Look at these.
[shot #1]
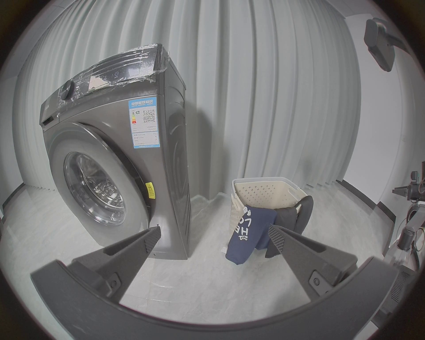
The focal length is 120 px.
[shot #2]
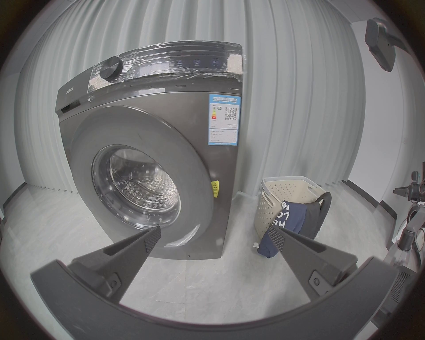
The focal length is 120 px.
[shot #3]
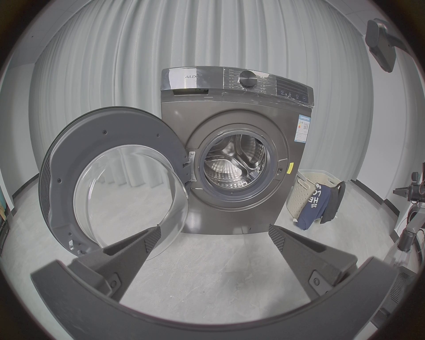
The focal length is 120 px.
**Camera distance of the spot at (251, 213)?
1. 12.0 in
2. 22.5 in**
2

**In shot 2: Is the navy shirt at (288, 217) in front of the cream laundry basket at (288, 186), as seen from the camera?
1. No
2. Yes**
2

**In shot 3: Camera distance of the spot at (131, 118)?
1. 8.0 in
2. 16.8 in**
1

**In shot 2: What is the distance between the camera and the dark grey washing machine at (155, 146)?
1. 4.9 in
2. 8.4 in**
2

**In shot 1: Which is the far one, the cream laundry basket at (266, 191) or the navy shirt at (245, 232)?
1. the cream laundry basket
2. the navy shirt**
1

